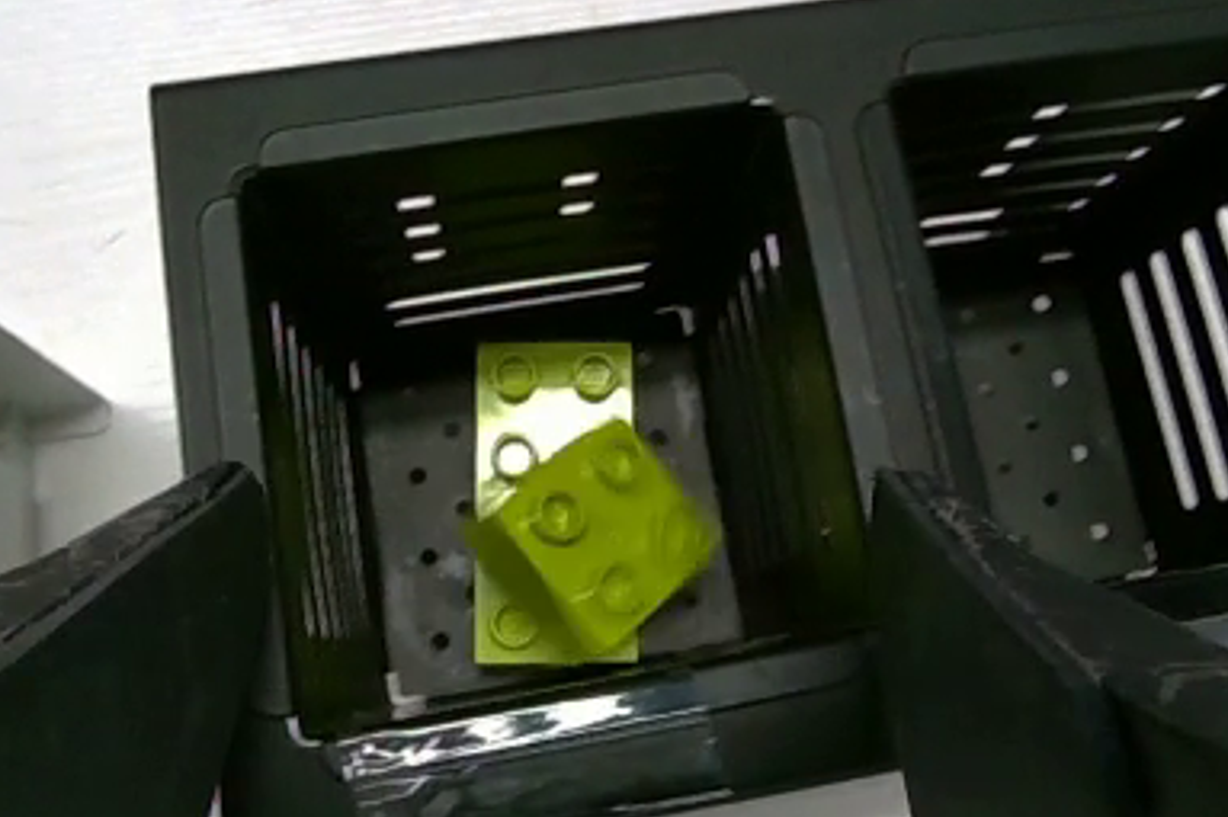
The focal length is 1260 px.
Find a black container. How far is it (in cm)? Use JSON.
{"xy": [1203, 334], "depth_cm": 24.0}
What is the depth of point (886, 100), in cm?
17.9
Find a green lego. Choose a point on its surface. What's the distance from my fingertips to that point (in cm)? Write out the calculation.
Where the fingertips would meet: pixel (562, 496), depth ≈ 14.9 cm
Green lego: pixel (601, 533), depth ≈ 22.7 cm
Ahead = object depth - fingertip depth = 22.7 - 14.9 = 7.8 cm
Right of the fingertips ≈ 0.4 cm
Down from the fingertips ≈ 1.5 cm
Distance = sqrt(ahead^2 + right^2 + down^2) = sqrt(7.8^2 + 0.4^2 + 1.5^2) = 8.0 cm
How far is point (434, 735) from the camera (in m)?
0.15
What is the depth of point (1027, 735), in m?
0.09
